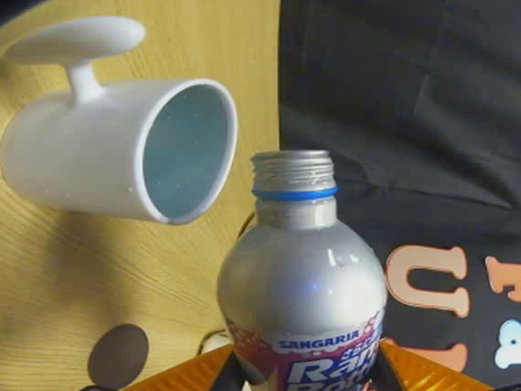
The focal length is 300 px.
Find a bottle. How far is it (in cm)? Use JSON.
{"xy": [303, 277], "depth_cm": 9.3}
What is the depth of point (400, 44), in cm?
54.6
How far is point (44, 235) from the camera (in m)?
0.137
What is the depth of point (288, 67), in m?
0.652
